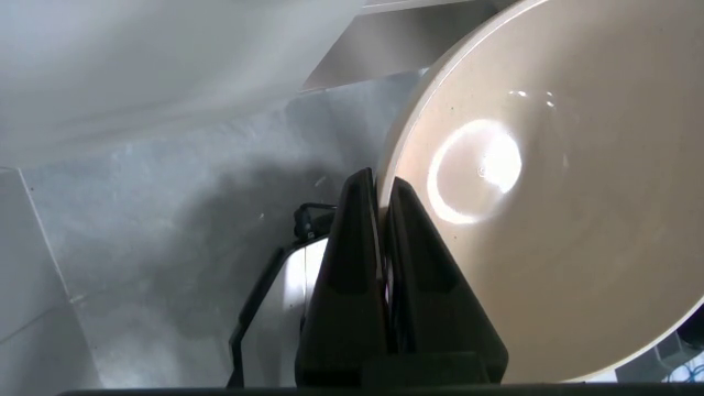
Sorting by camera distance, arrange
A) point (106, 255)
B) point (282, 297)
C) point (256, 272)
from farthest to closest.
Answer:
point (256, 272)
point (106, 255)
point (282, 297)

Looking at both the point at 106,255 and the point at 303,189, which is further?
the point at 303,189

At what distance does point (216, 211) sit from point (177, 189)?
0.253ft

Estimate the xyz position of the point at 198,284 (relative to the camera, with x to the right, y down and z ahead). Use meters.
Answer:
(-0.283, 0.150, 0.673)

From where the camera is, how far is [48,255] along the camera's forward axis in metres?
0.58

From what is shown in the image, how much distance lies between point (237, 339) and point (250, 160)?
33.3 centimetres

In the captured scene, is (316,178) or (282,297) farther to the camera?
(316,178)

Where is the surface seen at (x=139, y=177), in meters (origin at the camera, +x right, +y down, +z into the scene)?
(-0.365, -0.046, 0.623)

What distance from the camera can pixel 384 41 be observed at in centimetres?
65.8

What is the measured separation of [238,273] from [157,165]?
0.25 meters

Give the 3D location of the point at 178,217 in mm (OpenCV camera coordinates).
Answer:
(-310, 24, 652)

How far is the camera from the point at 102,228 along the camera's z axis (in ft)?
1.99

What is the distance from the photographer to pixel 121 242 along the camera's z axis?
2.032 feet

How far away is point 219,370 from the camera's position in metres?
0.70

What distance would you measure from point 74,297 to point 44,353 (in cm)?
10.7

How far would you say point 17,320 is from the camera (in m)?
0.47

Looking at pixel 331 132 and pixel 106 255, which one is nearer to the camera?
pixel 106 255

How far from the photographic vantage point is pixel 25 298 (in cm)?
50.6

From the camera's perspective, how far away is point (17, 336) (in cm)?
46.6

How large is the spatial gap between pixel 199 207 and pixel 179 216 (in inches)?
1.45

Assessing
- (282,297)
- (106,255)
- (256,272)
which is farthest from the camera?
(256,272)

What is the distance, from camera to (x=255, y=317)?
50.9cm

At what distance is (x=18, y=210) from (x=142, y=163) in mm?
183
